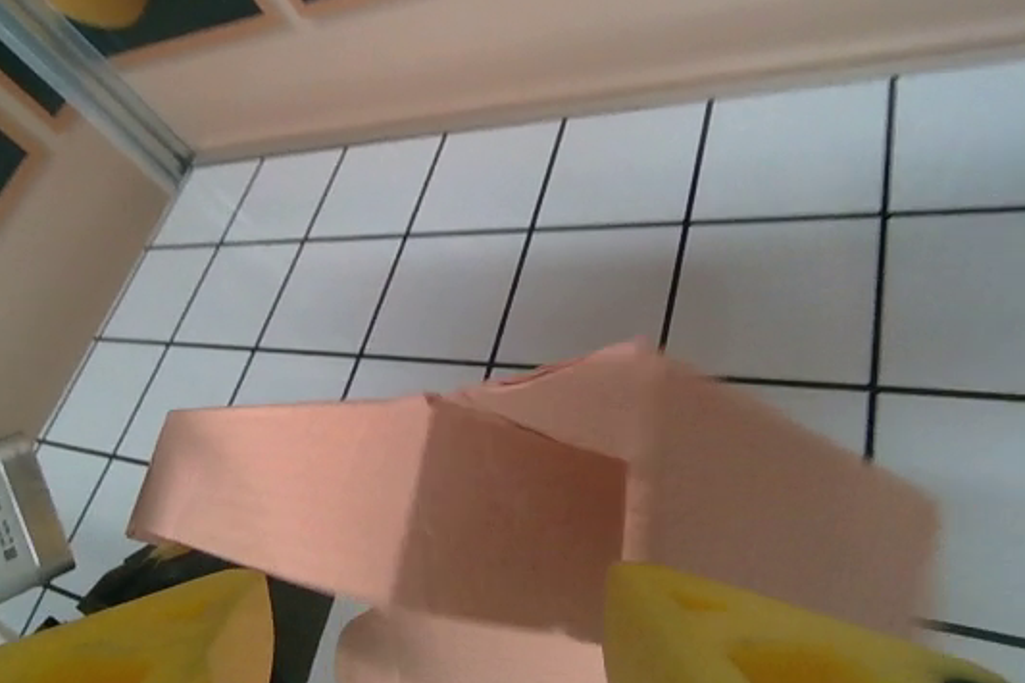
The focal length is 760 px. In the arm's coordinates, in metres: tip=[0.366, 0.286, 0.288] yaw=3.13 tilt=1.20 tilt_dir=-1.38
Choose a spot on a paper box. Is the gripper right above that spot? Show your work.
Paper box: at (472, 512)
Where the gripper would land: below the image
Error right in the image ≈ -0.007 m
Error up in the image ≈ 0.027 m
Image right, in the arm's axes = (cos(yaw), sin(yaw)) = (cos(3.13), sin(3.13)) = (-1.000, 0.012)
Image up, in the arm's axes = (-sin(yaw), cos(yaw)) = (-0.012, -1.000)
Move = error right × image right + error up × image up = -0.007 × (-1.000, 0.012) + 0.027 × (-0.012, -1.000) = (0.007, -0.027) m
Target = tip + move = (0.366, 0.286) + (0.007, -0.027) = (0.373, 0.259) m
Distance to move = √(0.007² + (-0.027)²) = 0.028 m
Lined up (within 0.02 m)? 0.028 ≥ 0.02, so no
